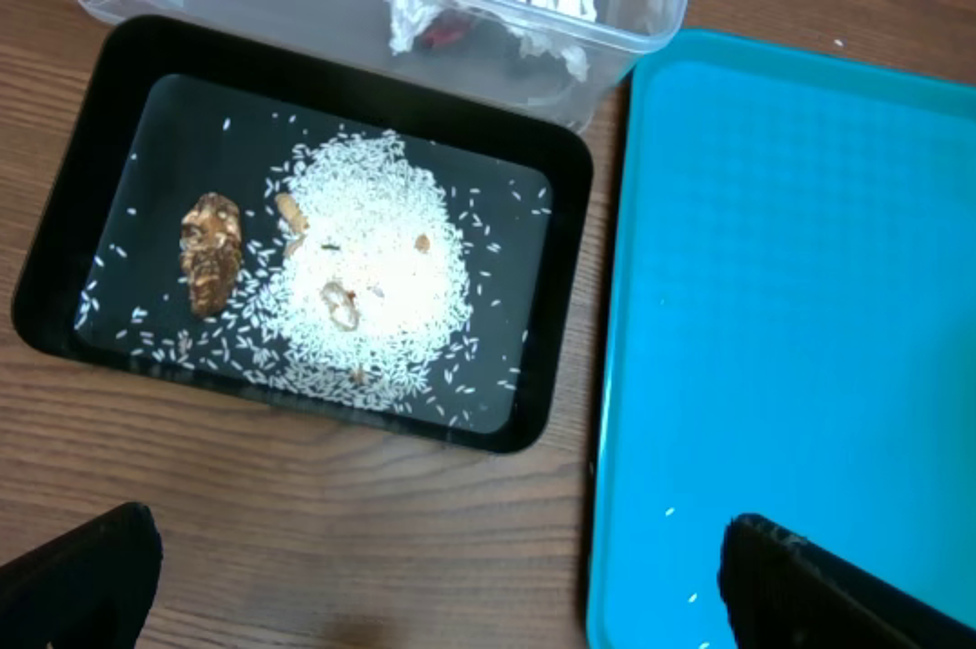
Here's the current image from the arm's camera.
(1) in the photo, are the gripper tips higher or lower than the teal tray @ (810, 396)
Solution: lower
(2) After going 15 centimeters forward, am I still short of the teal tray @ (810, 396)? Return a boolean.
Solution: true
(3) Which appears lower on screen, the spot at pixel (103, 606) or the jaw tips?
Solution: the spot at pixel (103, 606)
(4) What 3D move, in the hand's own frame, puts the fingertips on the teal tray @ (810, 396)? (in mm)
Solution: 231 millimeters to the right, 128 millimeters down, 242 millimeters forward
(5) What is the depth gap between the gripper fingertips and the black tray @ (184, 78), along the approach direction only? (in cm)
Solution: 30 centimeters
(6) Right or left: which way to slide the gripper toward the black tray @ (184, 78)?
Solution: left
